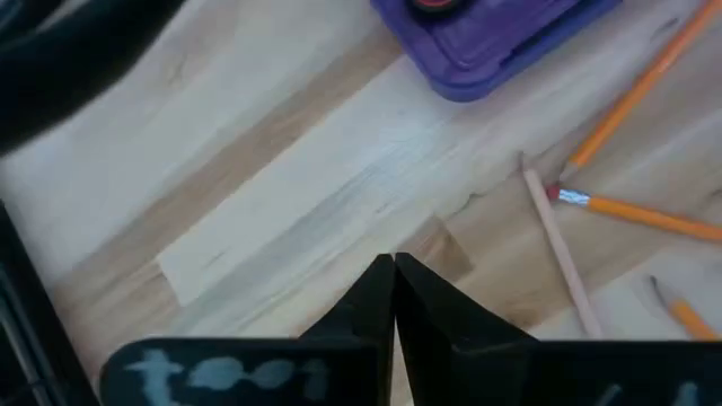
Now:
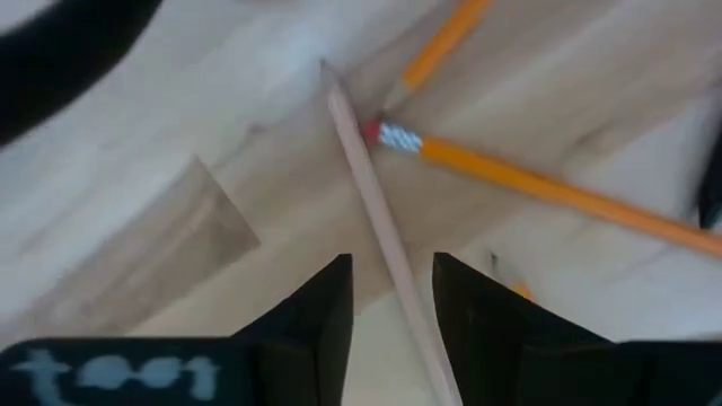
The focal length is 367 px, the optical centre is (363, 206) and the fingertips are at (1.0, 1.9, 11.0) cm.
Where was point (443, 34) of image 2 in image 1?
[597, 133]
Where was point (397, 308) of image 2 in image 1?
[576, 319]
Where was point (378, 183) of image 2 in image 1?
[558, 227]
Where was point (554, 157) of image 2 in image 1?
[692, 207]
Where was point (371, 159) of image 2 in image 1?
[554, 211]
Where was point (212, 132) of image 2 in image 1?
[445, 198]
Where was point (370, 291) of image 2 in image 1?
[553, 307]
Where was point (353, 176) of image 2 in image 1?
[542, 221]
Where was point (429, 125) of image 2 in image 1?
[592, 189]
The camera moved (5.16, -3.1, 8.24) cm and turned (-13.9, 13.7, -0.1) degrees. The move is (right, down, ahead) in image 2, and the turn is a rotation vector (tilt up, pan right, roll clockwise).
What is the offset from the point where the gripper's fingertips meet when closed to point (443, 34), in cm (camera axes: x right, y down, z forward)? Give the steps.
Match in image 1: (597, 133)
Lens distortion: small
Corrected for the turn = (597, 133) rotated by (13.9, -13.7, 0.1) degrees = (500, 48)
Shift in x = 500 - 443 = 57 px
Pixels from centre = 500 - 363 = 137 px
Depth = (focal length × move right - pixels from centre × move ahead) / shift = (367 × 5.16 - 137 × 8.24) / 57 = (1893.72 - 1128.88) / 57 = 764.84 / 57 = 13.4 cm
Right of the camera = (x - centre x) × depth / focal length = (443 - 363) × 13.4 / 367 = 2.9 cm
Down from the camera = (y - centre y) × depth / focal length = (34 - 206) × 13.4 / 367 = -6.3 cm
Offset = (right, down, depth) - fingertips = (2.9, -6.3, 13.4) - (1.0, 1.9, 11.0) = (1.9, -8.2, 2.4) cm
Is that point where the fingertips would close? no
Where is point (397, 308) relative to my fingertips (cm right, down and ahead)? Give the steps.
Match in image 1: (576, 319)
Lens distortion: small
Corrected for the turn = (576, 319) rotated by (13.9, -13.7, 0.1) degrees = (465, 220)
Shift in y = 220 - 308 = -88 px
Pixels from centre = 220 - 206 = 14 px
Depth = (focal length × move down - pixels from centre × move ahead) / shift = (367 × (-3.1) - 14 × 8.24) / (-88) = (-1137.7 - 115.36) / (-88) = -1253.06 / (-88) = 14.2 cm
Right of the camera = (x - centre x) × depth / focal length = (397 - 363) × 14.2 / 367 = 1.3 cm
Down from the camera = (y - centre y) × depth / focal length = (308 - 206) × 14.2 / 367 = 3.9 cm
Offset = (right, down, depth) - fingertips = (1.3, 3.9, 14.2) - (1.0, 1.9, 11.0) = (0.3, 2.0, 3.2) cm
Is that point where the fingertips would close? no
